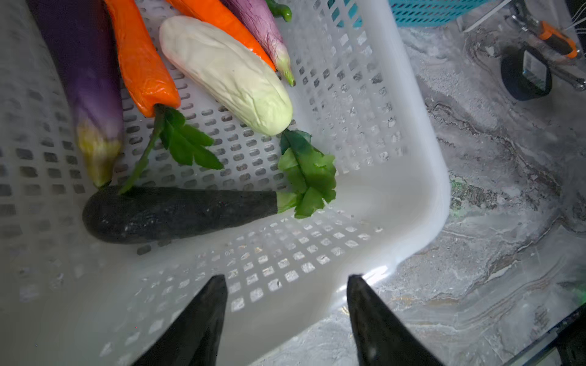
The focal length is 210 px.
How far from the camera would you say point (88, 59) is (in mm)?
142

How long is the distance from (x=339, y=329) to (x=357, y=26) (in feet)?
0.856

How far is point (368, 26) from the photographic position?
0.485 ft

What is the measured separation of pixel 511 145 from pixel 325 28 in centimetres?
35.8

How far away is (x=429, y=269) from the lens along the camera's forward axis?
0.248 metres

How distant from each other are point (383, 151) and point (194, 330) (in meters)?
0.158

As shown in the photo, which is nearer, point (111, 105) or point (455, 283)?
point (111, 105)

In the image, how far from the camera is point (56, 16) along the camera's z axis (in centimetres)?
13.7

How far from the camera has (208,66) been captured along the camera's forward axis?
0.168 metres

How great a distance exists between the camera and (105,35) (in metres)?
0.154

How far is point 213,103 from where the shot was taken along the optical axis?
201mm

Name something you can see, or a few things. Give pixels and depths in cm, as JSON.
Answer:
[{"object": "white basket", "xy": [412, 159], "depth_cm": 14.6}]

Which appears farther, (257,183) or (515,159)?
(515,159)

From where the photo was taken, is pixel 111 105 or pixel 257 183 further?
pixel 257 183

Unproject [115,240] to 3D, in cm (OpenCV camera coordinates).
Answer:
(-12.3, 4.7, 14.6)

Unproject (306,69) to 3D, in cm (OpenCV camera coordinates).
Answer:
(2.0, -9.8, 21.3)

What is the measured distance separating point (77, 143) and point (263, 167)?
0.463 ft

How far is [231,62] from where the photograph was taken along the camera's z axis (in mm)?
168
